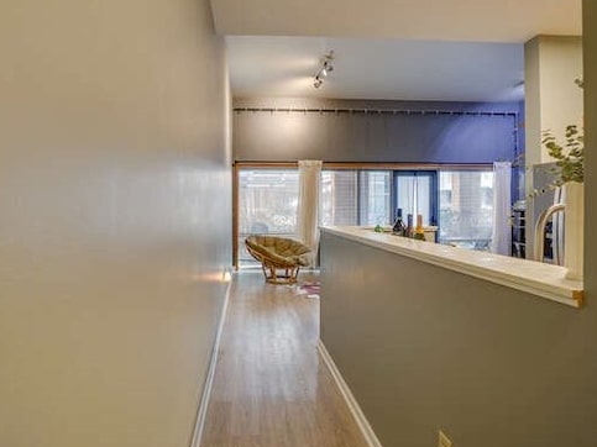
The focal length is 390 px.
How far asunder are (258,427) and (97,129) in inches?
75.8

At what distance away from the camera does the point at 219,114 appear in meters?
3.74

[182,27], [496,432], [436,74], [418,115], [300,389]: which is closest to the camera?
[496,432]

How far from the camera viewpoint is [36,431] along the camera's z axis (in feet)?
1.68

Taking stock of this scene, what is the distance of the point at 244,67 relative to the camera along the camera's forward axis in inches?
212

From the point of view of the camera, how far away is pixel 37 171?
20.0 inches

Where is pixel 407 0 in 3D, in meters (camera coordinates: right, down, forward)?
(0.80, -1.65, 2.83)

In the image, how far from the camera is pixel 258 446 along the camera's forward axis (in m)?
1.97

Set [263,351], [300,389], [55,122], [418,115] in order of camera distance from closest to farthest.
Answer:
[55,122]
[300,389]
[263,351]
[418,115]

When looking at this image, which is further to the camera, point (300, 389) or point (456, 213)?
point (456, 213)

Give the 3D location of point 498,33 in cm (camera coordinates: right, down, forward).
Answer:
(182, -173, 354)

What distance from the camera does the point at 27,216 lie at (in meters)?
0.49

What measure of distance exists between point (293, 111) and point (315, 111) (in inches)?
16.4

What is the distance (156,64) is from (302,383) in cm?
222

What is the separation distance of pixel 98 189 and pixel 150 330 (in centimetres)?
54

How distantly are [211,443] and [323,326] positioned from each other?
1.41 m

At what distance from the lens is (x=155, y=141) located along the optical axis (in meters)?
1.16

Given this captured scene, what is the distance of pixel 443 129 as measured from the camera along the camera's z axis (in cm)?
747

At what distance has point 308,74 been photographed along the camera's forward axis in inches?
228

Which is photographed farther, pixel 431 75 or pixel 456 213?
pixel 456 213

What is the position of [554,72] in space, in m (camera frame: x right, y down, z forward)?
(2.40, -1.42, 3.67)

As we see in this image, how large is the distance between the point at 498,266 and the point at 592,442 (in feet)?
1.51

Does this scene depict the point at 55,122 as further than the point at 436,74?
No
